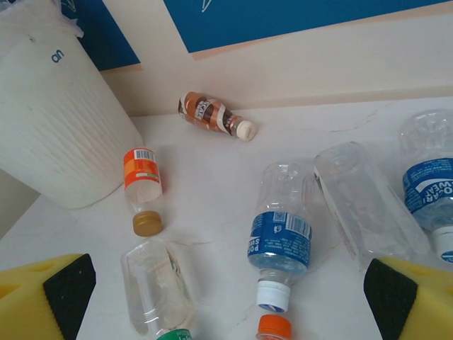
**Gripper needs to line up with the bin at (56, 134). Right or left?**
left

**i need to know: does the orange cap at (273, 326) go farther from the camera or closer to the camera when it's moved to the bin at (56, 134)?**
farther

**For reaching the bin at (56, 134), does the orange cap at (273, 326) go up or down in the picture?**
up

**The bin at (56, 134) is where the blue-label bottle has to end up. Which way does it move, left or right?**
left

